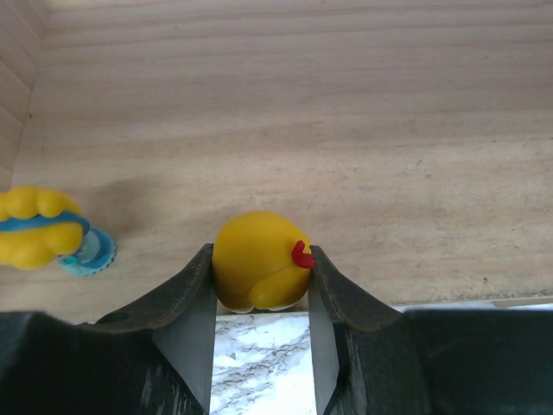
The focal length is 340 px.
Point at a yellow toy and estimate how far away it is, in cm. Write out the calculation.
Location: (263, 261)
Edges: (212, 265), (312, 257)
Span in the image = sqrt((312 - 212)^2 + (265 - 257)^2) = 100 px
Physical span ≈ 3.6 cm
Depth = focal length * physical span / span in the image = 340 * 3.6 / 100 = 12.2 cm
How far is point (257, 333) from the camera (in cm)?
35.2
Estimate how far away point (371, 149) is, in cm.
18.2
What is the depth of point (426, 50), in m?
0.205
